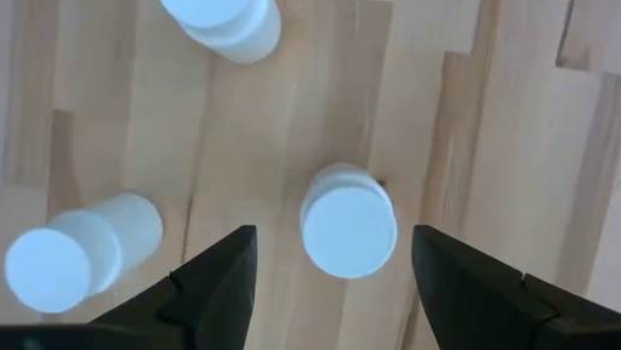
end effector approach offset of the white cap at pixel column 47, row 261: 0.039 m
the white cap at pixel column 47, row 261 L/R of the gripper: Left
